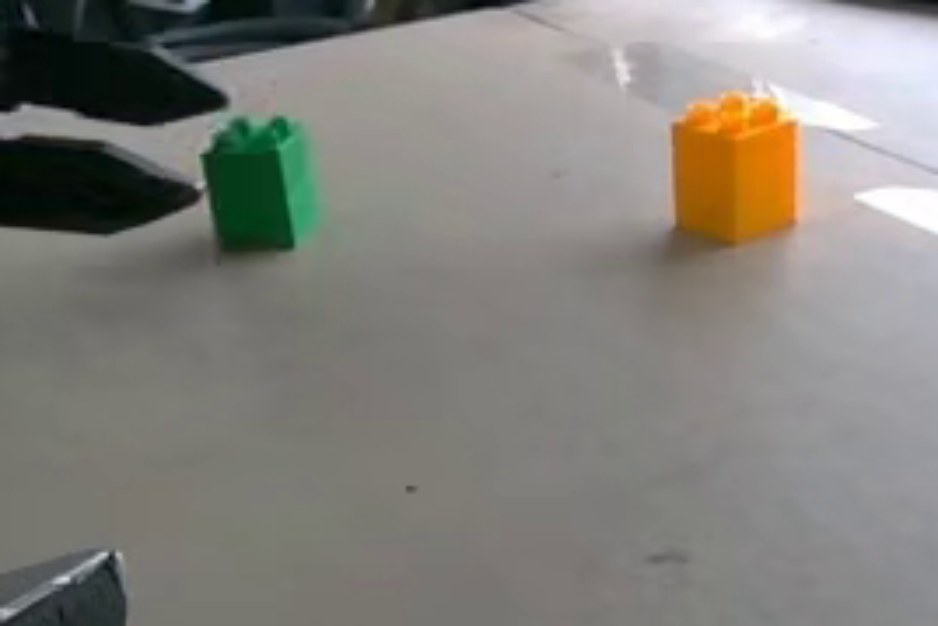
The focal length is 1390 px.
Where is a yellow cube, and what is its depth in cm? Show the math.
Position in the image: (736, 152)
Edge pixels: (736, 96), (736, 239)
Size in the image = 239 - 96 = 143 px
True size ≈ 4.7 cm
Depth = focal length * true size / size in the image = 1390 * 4.7 / 143 = 45.7 cm
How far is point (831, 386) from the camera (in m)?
0.369
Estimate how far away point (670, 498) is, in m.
0.327
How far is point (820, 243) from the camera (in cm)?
45.9
